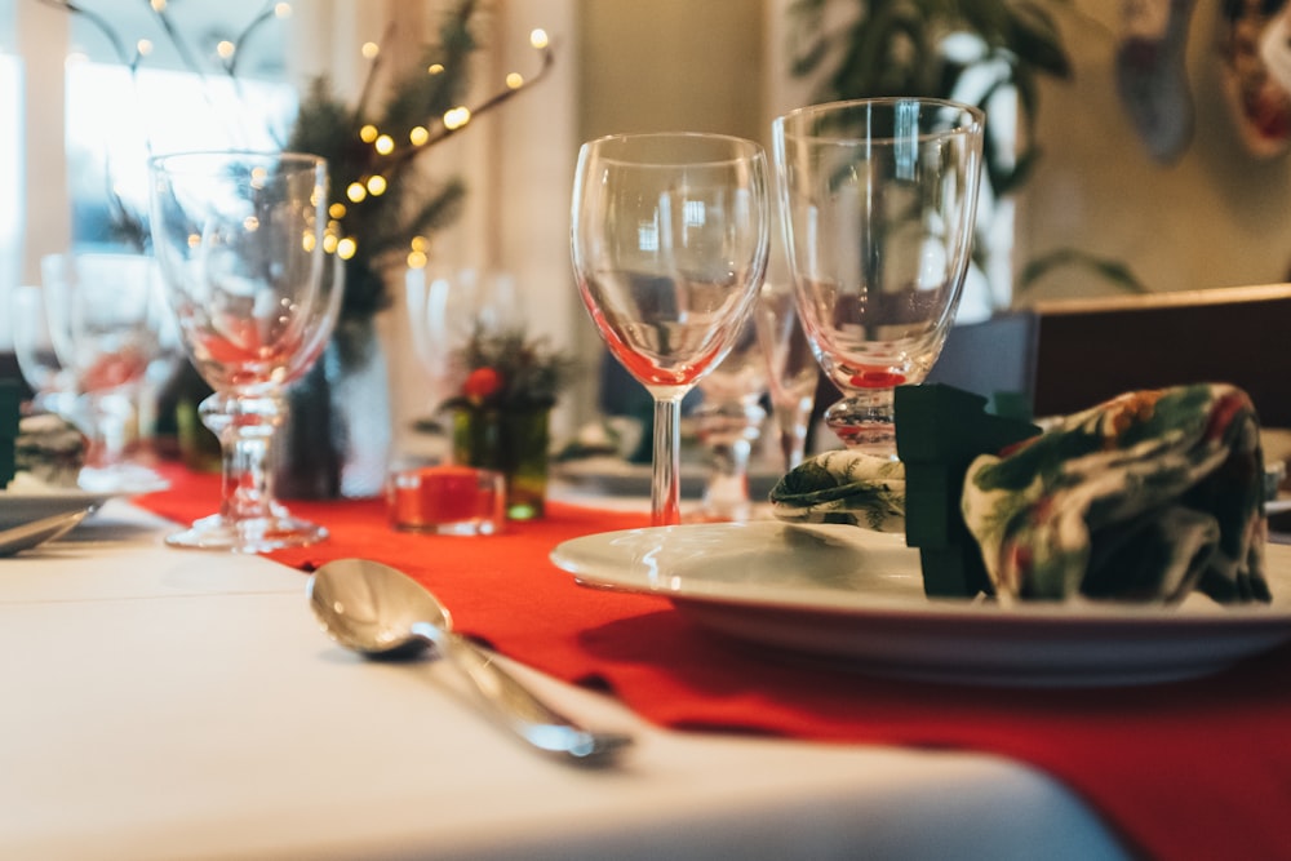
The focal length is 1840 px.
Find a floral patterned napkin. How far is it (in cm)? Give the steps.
Location: (1088, 500)
Endpoints: (771, 500), (1259, 500)
Size in pixels = 1259 - 771 = 488 px
Real size ≈ 13.4 cm
Depth = focal length × real size / size in pixels = 1840 × 13.4 / 488 = 50.5 cm
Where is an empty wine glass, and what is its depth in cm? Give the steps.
Location: (247, 315)
Endpoints: (239, 152), (254, 551)
Size in pixels = √((254 - 239)² + (551 - 152)²) = 399 px
Real size ≈ 18.1 cm
Depth = focal length × real size / size in pixels = 1840 × 18.1 / 399 = 83.5 cm
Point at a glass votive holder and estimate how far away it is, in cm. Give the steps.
Location: (447, 500)
Endpoints: (386, 497), (505, 504)
Size in pixels = √((505 - 386)² + (504 - 497)²) = 119 px
Real size ≈ 5.8 cm
Depth = focal length × real size / size in pixels = 1840 × 5.8 / 119 = 89.7 cm
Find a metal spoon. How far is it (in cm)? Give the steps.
Location: (425, 624)
Endpoints: (314, 572), (606, 758)
Size in pixels = √((606 - 314)² + (758 - 572)²) = 346 px
Real size ≈ 10.3 cm
Depth = focal length × real size / size in pixels = 1840 × 10.3 / 346 = 54.8 cm
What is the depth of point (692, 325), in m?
0.675
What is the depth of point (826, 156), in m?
0.648
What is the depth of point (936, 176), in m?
0.650
